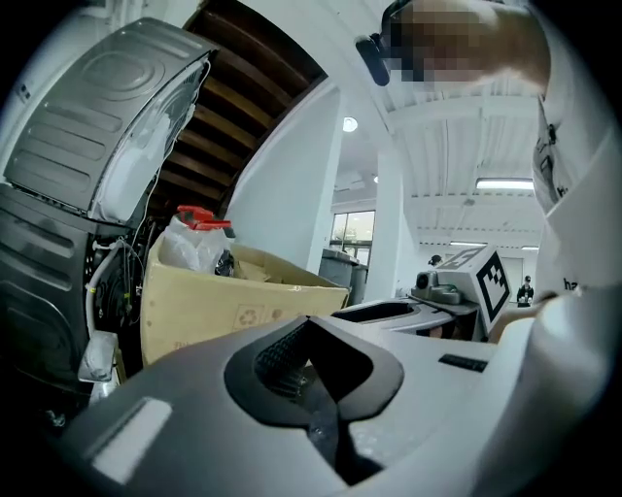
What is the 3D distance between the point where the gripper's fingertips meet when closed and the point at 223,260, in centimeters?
40.8

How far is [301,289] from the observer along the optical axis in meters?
0.324

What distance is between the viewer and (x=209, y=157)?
4.298 ft

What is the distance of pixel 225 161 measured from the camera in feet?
4.425

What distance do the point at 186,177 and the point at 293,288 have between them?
2.087 metres

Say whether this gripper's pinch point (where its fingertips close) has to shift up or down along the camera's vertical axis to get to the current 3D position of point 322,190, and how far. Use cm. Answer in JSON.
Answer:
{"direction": "up", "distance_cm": 35.5}

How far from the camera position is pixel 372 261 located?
4.372 ft

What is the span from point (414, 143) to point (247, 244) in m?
2.374

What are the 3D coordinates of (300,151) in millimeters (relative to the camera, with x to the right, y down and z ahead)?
(-79, -738, 1014)

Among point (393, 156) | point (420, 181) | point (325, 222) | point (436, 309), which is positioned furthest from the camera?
point (420, 181)

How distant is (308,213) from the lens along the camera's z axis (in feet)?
2.544

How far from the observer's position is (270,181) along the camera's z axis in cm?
122.4

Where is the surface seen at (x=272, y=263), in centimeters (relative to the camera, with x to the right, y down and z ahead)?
(-21.7, 9.2, 80.8)

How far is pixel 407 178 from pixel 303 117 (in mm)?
2010

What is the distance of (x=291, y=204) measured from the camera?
90.9 centimetres

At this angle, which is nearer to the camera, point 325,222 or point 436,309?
point 436,309

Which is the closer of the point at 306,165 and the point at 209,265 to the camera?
the point at 209,265

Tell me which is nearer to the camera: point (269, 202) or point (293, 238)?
point (293, 238)

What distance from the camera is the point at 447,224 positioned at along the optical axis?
10.224 ft

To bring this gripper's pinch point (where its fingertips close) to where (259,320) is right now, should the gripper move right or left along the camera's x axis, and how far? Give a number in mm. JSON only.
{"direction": "left", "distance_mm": 107}

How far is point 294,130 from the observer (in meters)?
1.218

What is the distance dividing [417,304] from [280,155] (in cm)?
150.8

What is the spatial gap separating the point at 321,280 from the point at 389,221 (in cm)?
109.1

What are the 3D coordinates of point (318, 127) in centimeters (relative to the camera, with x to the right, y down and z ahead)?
(5.6, -93.5, 95.5)

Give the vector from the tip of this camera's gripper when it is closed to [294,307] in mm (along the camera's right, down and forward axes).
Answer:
(-44, 83, 206)

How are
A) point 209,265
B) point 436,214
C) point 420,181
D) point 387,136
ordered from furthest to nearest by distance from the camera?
point 436,214, point 420,181, point 387,136, point 209,265

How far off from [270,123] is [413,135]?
1720 millimetres
